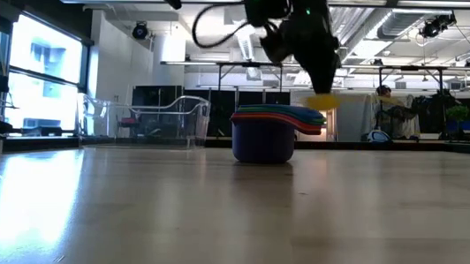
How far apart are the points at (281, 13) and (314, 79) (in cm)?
12.9
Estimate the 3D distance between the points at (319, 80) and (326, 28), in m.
0.091
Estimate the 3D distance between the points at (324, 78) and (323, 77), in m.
0.002
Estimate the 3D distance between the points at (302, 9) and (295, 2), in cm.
2.2
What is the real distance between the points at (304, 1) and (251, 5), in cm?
8.6
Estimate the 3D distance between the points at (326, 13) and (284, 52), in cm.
8.8
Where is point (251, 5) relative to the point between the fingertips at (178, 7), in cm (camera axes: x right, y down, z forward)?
13.2, 1.4, -4.9
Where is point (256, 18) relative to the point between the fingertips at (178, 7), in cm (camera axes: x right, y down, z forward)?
14.0, 3.0, -3.6
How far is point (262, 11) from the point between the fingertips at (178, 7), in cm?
15.9
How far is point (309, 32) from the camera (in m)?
0.365
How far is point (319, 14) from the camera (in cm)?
36.1
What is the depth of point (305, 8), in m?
0.441
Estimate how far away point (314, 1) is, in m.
0.440
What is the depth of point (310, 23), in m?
0.363
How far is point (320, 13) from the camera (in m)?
0.363
